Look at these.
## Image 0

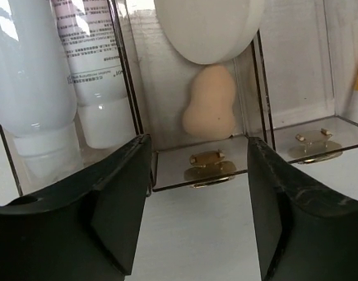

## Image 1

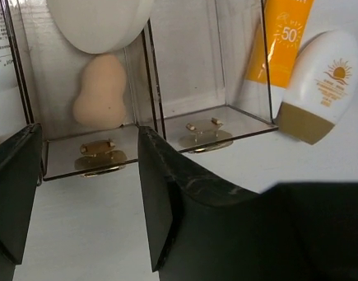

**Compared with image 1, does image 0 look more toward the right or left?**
Left

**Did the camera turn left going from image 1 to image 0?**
Yes

